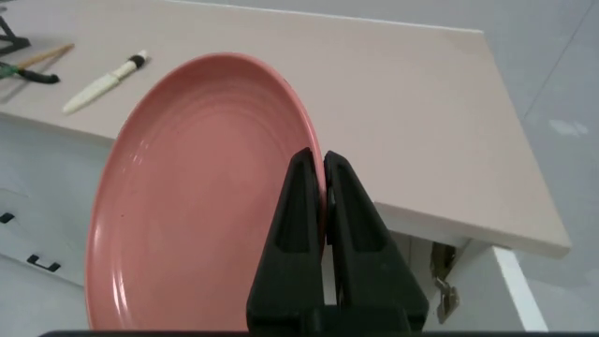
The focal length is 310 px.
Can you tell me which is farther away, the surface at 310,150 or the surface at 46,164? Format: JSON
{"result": "surface at 46,164"}
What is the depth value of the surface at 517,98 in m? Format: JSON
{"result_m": 0.729}
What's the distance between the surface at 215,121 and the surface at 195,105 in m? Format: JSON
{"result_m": 0.017}
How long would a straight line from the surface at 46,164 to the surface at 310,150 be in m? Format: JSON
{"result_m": 0.527}
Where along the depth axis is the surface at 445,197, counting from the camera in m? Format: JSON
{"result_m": 0.286}
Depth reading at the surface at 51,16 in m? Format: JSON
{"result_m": 0.754}
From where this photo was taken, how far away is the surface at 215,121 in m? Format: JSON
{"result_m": 0.162}
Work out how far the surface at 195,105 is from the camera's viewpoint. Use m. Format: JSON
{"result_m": 0.167}
